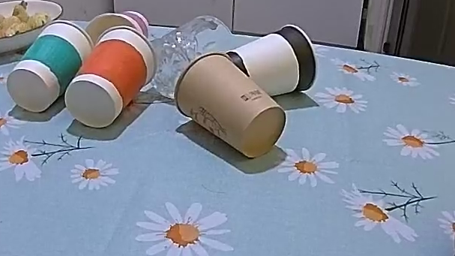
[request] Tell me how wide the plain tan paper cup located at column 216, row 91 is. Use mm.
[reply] 58 mm
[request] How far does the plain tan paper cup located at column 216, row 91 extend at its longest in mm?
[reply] 104 mm
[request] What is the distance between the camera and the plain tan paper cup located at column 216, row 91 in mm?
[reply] 392 mm
